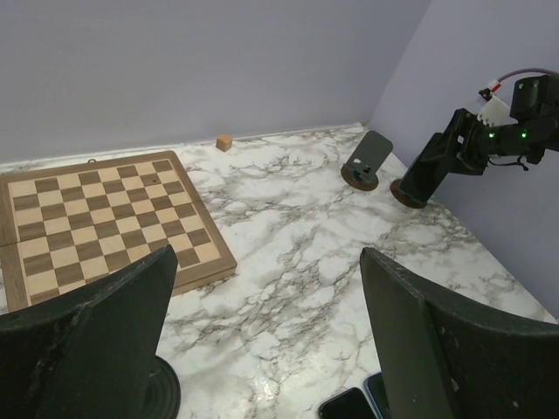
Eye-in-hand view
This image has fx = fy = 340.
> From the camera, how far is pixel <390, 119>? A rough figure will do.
Maybe 96 centimetres.
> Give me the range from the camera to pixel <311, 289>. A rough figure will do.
That's 57 centimetres.
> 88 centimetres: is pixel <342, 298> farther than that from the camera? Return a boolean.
false
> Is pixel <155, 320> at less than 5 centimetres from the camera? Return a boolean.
false
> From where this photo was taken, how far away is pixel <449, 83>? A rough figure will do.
The depth is 80 centimetres.
